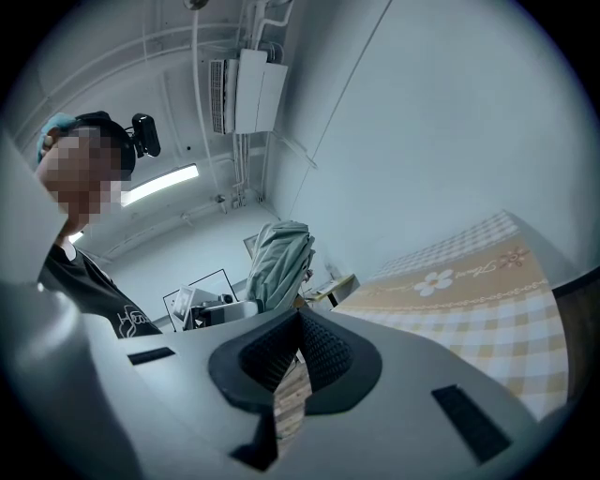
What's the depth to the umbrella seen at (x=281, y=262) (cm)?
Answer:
16 centimetres
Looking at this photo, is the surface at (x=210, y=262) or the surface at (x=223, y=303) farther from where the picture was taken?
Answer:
the surface at (x=210, y=262)
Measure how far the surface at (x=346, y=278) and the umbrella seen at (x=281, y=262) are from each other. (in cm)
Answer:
160 centimetres
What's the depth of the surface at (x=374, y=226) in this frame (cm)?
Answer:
114 centimetres
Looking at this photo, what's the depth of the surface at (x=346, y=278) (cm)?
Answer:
159 centimetres
